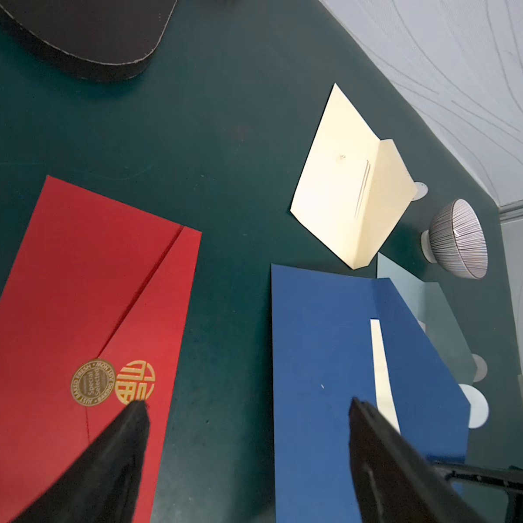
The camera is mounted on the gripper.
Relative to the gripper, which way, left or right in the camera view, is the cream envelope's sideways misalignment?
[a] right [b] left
[a]
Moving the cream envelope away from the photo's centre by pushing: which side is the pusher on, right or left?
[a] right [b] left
[b]
